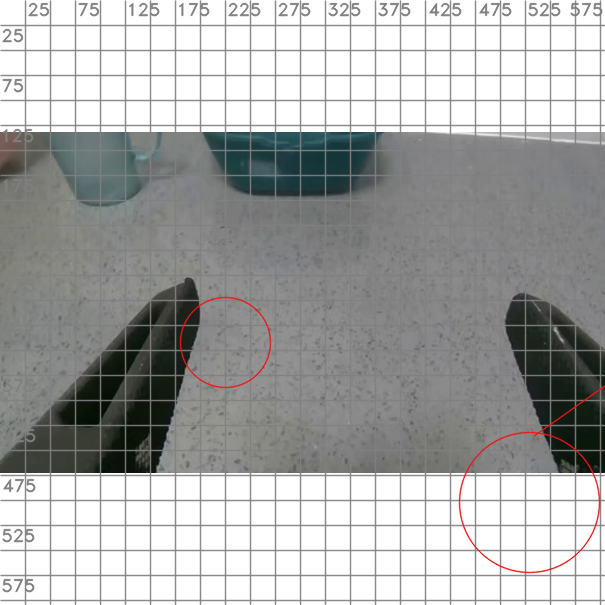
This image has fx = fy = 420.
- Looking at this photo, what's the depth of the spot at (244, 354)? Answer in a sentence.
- From the viewpoint of this photo, the spot at (244, 354) is 327 millimetres away.
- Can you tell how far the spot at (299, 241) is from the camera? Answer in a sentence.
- The spot at (299, 241) appears at a camera distance of 429 millimetres.
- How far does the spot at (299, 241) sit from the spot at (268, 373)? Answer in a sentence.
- The actual distance between the spot at (268, 373) and the spot at (299, 241) is close to 163 millimetres.
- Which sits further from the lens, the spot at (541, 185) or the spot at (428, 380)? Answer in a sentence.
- Of the spot at (428, 380) and the spot at (541, 185), the one farther from the camera is the spot at (541, 185).
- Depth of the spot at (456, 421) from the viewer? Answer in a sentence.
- The range from the camera to the spot at (456, 421) is 287 millimetres.
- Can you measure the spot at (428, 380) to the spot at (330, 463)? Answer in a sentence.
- The Euclidean distance from the spot at (428, 380) to the spot at (330, 463) measures 99 millimetres.
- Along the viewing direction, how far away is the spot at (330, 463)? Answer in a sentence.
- The camera sees the spot at (330, 463) at a depth of 265 millimetres.
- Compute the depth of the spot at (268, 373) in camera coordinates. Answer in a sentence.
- The z-distance from the camera to the spot at (268, 373) is 314 millimetres.
